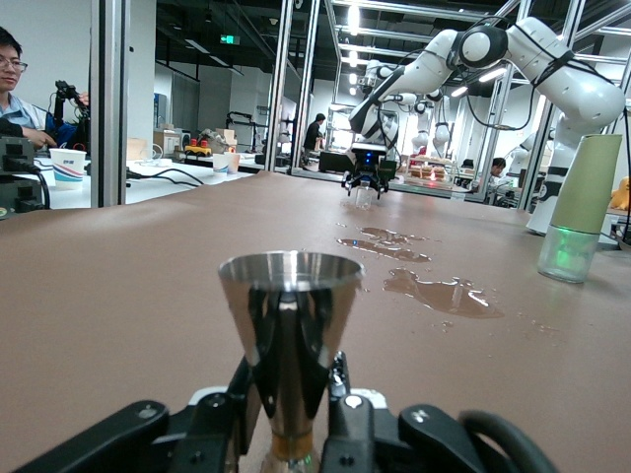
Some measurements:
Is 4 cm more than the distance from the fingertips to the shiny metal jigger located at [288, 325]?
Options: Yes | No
No
